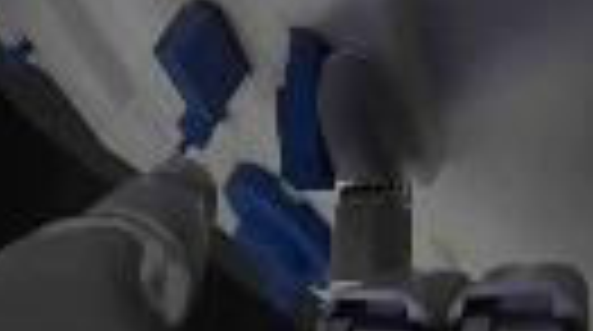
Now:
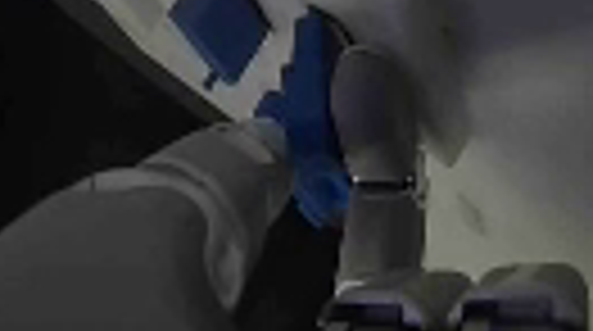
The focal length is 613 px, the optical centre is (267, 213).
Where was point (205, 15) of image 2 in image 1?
[188, 49]
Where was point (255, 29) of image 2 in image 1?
[234, 69]
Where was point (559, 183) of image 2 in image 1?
[533, 198]
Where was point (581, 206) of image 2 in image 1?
[556, 219]
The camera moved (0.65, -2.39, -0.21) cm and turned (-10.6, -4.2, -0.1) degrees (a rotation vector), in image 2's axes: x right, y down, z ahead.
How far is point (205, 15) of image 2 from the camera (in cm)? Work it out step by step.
Same point in image 1: (188, 49)
Lens distortion: too large to triangulate
Depth by eye ≈ 15.7 cm
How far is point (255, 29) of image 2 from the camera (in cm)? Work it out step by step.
Same point in image 1: (234, 69)
Lens distortion: too large to triangulate
Depth by eye ≈ 16.8 cm
